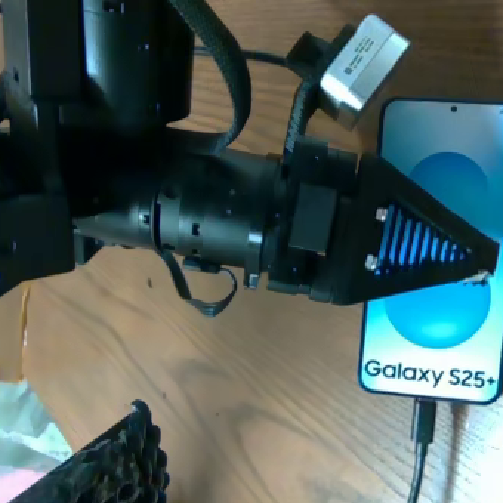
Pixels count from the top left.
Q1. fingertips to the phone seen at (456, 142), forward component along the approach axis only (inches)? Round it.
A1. 7 inches

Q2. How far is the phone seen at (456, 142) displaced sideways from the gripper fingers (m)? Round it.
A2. right: 0.07 metres

